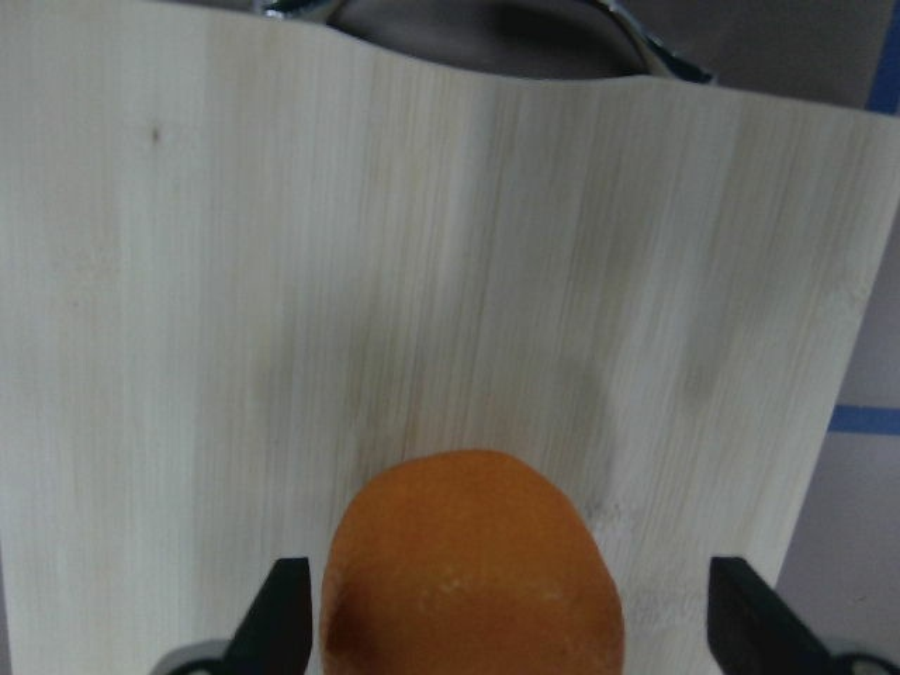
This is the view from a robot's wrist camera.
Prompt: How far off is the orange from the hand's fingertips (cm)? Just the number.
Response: 2.9

